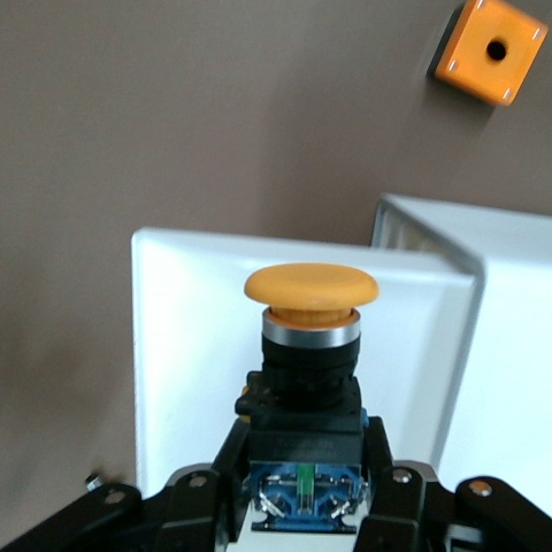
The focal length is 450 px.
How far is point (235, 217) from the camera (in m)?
0.514
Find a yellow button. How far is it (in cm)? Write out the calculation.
Pixel: (307, 293)
Opposite edges: (246, 294), (377, 294)
Span in the image = 377 - 246 = 131 px
Physical span: about 3.9 cm
Depth = focal length * physical span / span in the image = 450 * 3.9 / 131 = 13.4 cm
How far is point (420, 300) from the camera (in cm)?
29.1
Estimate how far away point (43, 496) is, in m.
0.620
